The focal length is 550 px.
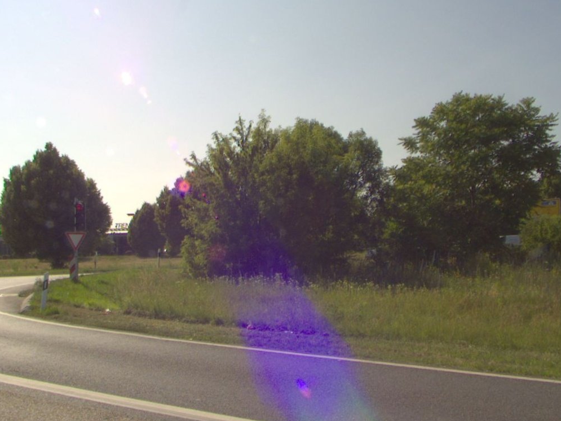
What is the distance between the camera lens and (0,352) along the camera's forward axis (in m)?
7.98

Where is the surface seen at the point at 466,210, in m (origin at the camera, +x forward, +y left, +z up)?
(28.92, -9.33, -0.03)

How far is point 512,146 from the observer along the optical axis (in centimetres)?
3048

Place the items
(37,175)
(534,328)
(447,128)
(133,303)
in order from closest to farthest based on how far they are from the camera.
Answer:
(534,328)
(133,303)
(447,128)
(37,175)

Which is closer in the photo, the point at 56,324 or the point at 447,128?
the point at 56,324

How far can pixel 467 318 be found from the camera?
11050 mm

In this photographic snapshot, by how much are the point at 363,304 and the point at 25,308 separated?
8.60 meters

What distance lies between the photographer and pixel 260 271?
813 inches

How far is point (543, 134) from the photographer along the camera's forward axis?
31016 millimetres

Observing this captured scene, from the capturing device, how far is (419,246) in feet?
90.7

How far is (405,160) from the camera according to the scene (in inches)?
1361

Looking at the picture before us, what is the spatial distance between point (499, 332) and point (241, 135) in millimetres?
16802

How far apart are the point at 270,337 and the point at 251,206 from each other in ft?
47.6

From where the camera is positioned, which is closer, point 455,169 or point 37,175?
point 455,169

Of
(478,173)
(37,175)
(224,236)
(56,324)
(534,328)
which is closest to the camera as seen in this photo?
(534,328)

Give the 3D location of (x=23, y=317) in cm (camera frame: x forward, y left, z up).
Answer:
(1266, 615, -244)

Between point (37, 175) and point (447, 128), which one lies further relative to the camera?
point (37, 175)

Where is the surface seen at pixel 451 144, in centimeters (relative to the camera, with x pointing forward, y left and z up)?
(3100, -911, 335)

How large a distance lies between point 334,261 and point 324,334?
1377 cm

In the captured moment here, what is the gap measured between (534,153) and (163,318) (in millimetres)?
28934

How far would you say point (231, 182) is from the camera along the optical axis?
78.5ft

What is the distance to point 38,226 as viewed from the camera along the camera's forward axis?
45.2 m

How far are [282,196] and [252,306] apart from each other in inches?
381
